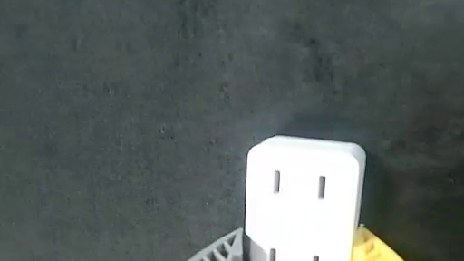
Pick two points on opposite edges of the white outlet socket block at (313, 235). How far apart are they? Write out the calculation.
Physical size ≈ 3.2 cm
Edge pixels: (245, 228), (353, 239)
Apparent size = √((353 − 245)² + (239 − 228)²) = 109 px
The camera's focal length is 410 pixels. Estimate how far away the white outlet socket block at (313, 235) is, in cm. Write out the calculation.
Depth = focal length × physical size / apparent size = 410 × 3.2 / 109 = 12.0 cm
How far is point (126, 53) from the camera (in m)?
0.15
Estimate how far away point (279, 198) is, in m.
0.12
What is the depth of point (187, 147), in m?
0.15
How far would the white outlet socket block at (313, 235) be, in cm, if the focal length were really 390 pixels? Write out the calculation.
Depth = focal length × physical size / apparent size = 390 × 3.2 / 109 = 11.4 cm
